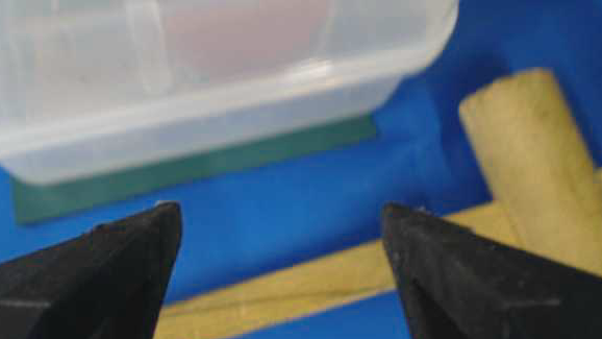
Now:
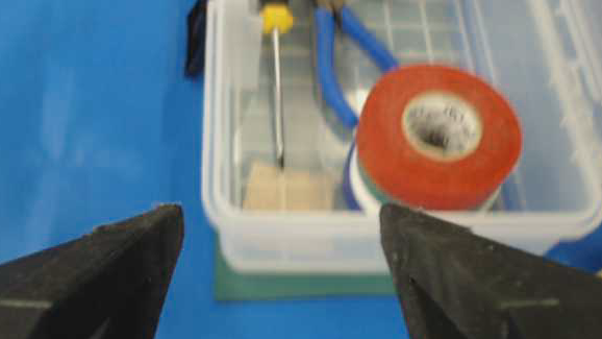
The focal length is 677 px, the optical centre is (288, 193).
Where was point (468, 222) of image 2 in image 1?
[280, 81]
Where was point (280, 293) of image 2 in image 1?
[102, 199]
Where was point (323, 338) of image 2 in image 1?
hidden
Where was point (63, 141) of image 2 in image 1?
out of view
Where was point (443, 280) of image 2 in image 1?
on the gripper
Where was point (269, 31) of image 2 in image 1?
out of view
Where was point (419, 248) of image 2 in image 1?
on the gripper
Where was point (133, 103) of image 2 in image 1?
out of view
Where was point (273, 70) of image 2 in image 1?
out of view
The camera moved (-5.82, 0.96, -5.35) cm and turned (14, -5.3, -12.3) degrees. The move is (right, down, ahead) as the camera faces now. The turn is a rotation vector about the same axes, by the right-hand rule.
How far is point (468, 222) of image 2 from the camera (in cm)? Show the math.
Same point in image 1: (280, 81)
Lens distortion: small
With the camera's turn undone = (280, 81) rotated by (-14, 5.3, 12.3) degrees = (349, 254)
Parallax in x = 349 - 468 = -119 px
Pixels from centre = 349 - 288 = 61 px
Depth = (focal length * move right - pixels from centre * move ahead) / parallax = (677 * (-5.82) - 61 * (-5.35)) / (-119) = (-3940.14 - (-326.35)) / (-119) = -3613.79 / (-119) = 30.4 cm
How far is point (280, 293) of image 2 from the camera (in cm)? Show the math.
Same point in image 1: (102, 199)
Lens distortion: small
With the camera's turn undone = (102, 199) rotated by (-14, 5.3, 12.3) degrees = (149, 331)
Parallax in x = 149 - 280 = -131 px
Pixels from centre = 149 - 288 = -139 px
Depth = (focal length * move right - pixels from centre * move ahead) / parallax = (677 * (-5.82) - (-139) * (-5.35)) / (-131) = (-3940.14 - 743.65) / (-131) = -4683.79 / (-131) = 35.8 cm
